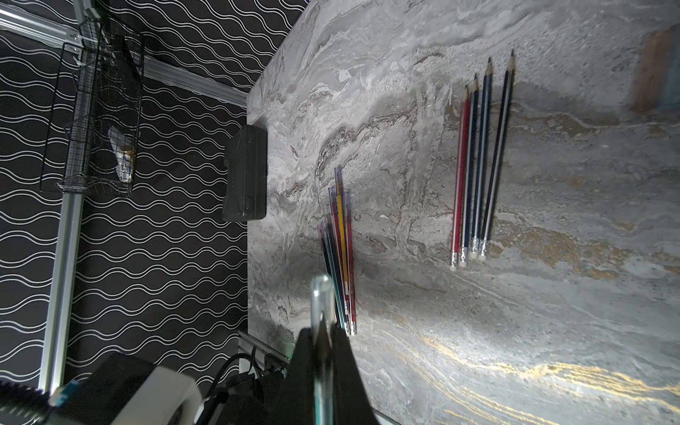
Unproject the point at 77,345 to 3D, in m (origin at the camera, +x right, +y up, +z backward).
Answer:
(-0.551, -0.281, -0.519)

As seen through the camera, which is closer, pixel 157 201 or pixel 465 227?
pixel 465 227

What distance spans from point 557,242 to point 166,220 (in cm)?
79.4

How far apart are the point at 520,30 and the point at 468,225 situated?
17.6 cm

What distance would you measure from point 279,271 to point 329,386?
498mm

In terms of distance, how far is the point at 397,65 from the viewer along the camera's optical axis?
1.078ft

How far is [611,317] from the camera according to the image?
0.555ft

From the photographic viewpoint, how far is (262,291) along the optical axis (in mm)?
622

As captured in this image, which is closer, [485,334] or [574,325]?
[574,325]

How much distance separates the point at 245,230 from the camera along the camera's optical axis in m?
0.795

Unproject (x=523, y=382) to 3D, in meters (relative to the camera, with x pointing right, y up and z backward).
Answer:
(0.168, -0.140, -0.204)

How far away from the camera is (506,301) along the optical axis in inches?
8.55

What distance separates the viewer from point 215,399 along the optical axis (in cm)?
16.5

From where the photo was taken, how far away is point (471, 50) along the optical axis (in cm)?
25.4

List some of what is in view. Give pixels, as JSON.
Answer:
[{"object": "clear protective cover", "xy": [322, 294]}]

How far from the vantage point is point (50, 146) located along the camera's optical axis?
545mm

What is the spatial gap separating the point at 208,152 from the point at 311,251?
53.2 centimetres

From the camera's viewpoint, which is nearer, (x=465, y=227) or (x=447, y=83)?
(x=465, y=227)
